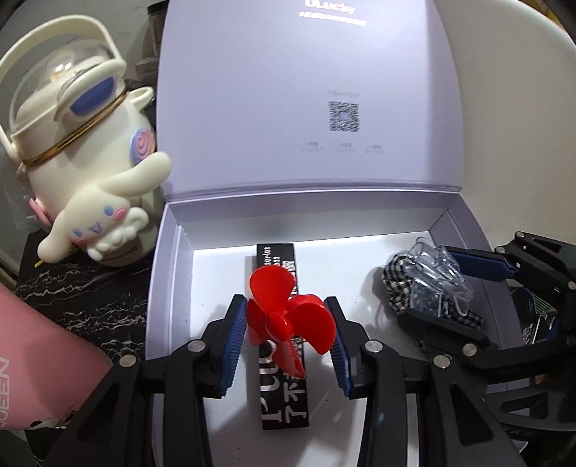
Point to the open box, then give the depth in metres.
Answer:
(168, 272), 0.119 metres

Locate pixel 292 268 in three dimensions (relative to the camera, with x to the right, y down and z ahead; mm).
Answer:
(3, 22, 148)

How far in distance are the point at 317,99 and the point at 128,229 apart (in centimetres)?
13.2

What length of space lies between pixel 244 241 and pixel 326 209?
0.207 ft

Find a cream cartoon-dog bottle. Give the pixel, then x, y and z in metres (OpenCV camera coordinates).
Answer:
(88, 166), at (-0.099, -0.035, 0.083)

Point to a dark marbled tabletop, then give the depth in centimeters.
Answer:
[84, 299], 13.9 centimeters

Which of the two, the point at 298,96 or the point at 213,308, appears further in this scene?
the point at 213,308

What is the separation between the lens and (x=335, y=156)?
0.13 m

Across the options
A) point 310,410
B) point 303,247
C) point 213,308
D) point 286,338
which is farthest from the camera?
point 303,247

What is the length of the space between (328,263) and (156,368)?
13.6 cm

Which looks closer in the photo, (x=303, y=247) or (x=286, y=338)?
(x=286, y=338)

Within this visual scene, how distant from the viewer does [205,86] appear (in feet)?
0.36

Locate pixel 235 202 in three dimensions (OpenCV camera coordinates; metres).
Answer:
(-0.031, -0.018, 0.137)

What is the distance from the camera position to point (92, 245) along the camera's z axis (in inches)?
3.88

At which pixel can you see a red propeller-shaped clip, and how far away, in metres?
(289,319), 0.096 metres

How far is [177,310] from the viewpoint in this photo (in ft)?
0.40

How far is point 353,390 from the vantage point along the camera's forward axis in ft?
0.20

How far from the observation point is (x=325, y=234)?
0.18 m

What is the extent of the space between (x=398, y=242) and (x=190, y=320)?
0.577ft

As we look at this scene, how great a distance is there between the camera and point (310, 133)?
0.419 feet

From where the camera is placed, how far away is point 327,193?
5.56 inches

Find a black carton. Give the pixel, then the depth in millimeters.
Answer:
(284, 395), 104 millimeters
